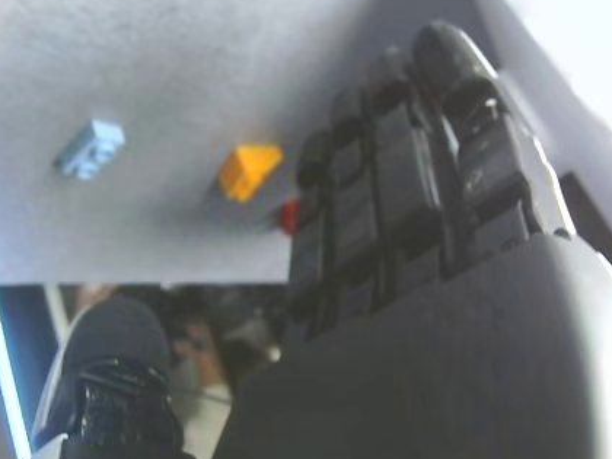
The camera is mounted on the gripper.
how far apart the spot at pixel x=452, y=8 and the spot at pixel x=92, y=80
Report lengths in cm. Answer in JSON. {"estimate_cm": 18.8}
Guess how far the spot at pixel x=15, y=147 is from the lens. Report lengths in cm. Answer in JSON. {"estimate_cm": 23.4}
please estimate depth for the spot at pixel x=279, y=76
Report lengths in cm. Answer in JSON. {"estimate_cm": 26.0}
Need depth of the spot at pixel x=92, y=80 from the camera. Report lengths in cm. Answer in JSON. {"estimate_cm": 21.5}
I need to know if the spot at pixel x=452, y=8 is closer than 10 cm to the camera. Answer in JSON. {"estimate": false}
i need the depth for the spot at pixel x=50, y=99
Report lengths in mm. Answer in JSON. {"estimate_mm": 216}
